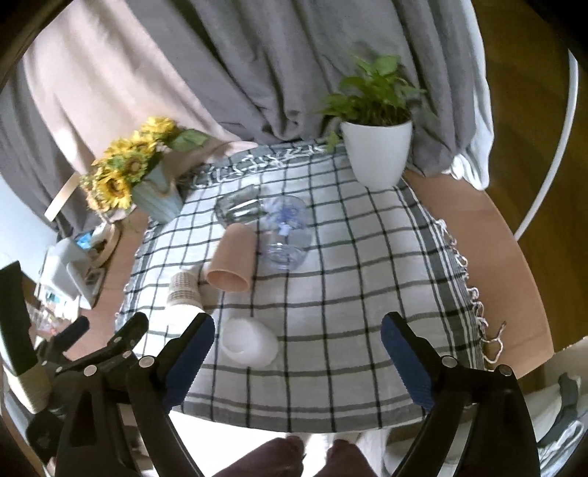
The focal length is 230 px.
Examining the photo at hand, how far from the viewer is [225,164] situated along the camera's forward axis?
1.955 feet

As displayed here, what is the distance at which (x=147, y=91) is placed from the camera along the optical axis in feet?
1.178

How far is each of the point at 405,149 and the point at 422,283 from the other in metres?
0.251

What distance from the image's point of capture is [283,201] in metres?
0.383

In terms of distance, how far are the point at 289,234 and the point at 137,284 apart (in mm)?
405

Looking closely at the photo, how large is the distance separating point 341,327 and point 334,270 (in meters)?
0.096

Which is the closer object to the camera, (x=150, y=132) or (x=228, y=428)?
(x=228, y=428)

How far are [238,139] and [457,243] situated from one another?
2.064 ft

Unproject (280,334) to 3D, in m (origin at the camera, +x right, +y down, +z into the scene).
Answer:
(-0.026, 0.123, 0.322)

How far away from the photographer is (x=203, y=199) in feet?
1.882

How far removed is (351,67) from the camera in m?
0.373

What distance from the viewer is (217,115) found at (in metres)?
0.538

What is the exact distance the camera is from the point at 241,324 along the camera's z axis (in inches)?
10.52

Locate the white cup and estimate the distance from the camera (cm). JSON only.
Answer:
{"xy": [250, 343], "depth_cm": 25.2}

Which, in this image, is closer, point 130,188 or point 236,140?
point 130,188

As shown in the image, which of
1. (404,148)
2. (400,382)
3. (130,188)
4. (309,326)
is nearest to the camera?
(400,382)

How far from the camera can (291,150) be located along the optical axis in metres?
0.561

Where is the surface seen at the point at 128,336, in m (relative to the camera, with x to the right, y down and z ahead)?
(-0.132, 0.066, 0.131)
